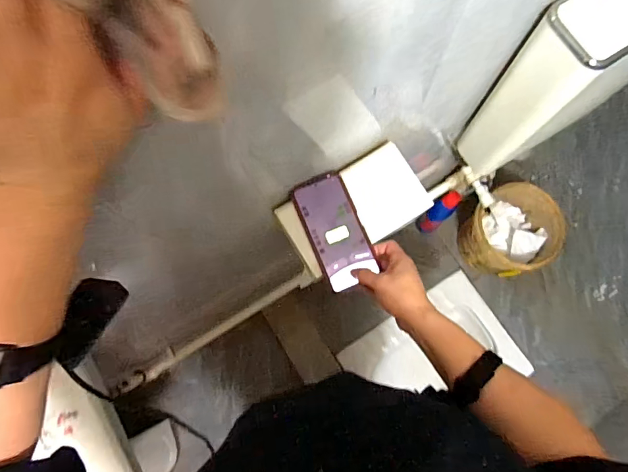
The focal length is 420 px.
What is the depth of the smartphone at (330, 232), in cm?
58.5
